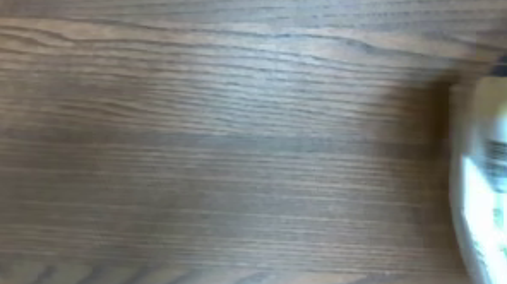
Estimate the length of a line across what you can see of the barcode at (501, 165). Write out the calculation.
Physical size ~ 2.5 cm
Endpoints: (501, 142), (501, 192)
Size in the image = 192 - 142 = 50 px
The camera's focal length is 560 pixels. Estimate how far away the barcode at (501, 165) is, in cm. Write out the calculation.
Distance from the camera = focal length * physical size / size in the image = 560 * 2.5 / 50 = 28.0 cm
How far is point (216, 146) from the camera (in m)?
0.365
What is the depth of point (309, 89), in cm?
36.5
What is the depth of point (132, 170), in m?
0.365
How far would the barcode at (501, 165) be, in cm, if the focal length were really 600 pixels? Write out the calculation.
Distance from the camera = focal length * physical size / size in the image = 600 * 2.5 / 50 = 30.0 cm
